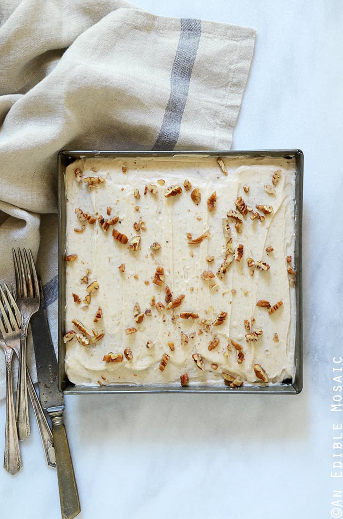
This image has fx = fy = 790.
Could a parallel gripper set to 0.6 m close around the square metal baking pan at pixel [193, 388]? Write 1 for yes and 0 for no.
1
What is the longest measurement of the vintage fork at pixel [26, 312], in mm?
185 mm
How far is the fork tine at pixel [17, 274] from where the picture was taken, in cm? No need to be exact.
78 cm
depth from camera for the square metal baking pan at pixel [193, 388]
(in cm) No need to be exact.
75 cm
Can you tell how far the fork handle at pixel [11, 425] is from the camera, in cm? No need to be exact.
78 cm
